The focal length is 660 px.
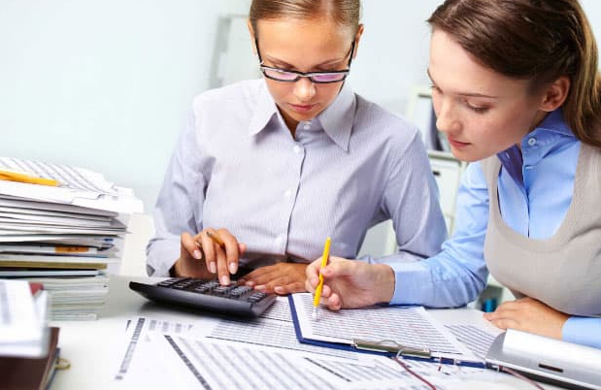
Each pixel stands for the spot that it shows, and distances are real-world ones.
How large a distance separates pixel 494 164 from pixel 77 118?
2569mm

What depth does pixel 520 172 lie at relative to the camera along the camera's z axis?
1.22 meters

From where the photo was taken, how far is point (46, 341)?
1.94 ft

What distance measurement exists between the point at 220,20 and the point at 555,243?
9.40ft

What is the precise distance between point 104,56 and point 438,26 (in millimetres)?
2595

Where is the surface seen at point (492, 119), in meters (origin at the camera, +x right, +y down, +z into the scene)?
(0.31, -0.12, 1.05)

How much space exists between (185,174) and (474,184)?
679mm

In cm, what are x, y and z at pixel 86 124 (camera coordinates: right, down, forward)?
(-108, -36, 335)

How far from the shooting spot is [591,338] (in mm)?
1051

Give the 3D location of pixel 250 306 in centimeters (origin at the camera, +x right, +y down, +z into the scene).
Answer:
(-7, 17, 100)

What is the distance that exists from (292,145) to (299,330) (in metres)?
0.63

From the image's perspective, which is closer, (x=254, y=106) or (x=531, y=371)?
(x=531, y=371)

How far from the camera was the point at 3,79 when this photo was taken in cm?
314

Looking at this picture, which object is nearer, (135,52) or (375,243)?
(135,52)

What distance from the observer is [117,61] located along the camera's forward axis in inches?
133

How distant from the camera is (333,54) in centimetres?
132

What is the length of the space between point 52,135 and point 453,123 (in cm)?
267

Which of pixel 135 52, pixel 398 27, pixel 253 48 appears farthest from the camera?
pixel 398 27

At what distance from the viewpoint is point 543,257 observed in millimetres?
1116

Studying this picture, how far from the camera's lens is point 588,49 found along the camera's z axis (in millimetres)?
1055

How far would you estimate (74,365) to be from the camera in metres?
0.79

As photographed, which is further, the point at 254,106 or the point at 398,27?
the point at 398,27

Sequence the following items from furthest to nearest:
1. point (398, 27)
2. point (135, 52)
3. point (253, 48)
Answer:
1. point (398, 27)
2. point (135, 52)
3. point (253, 48)
